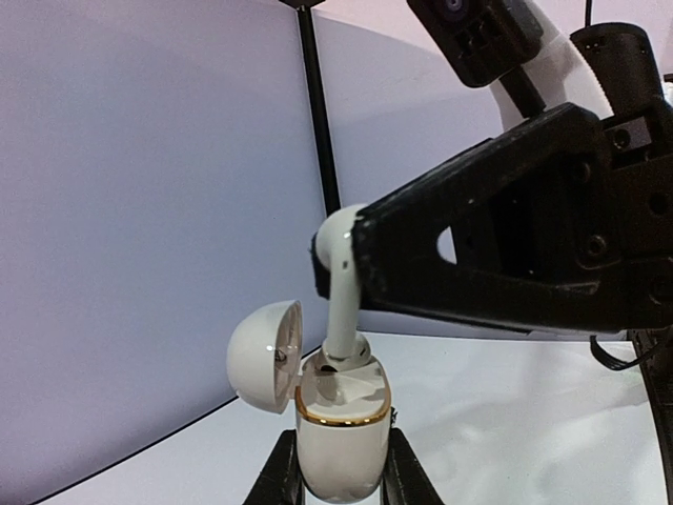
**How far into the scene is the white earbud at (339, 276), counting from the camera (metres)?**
The white earbud at (339, 276) sits about 0.069 metres away.

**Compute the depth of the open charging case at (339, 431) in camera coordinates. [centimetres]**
Looks like 7.6 centimetres.

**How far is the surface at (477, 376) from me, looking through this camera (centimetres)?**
The surface at (477, 376) sits about 59.0 centimetres away.

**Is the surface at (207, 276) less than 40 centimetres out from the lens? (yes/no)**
No.

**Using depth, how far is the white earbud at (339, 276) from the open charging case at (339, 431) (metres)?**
0.037 metres

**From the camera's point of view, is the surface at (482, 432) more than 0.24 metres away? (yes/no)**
Yes.

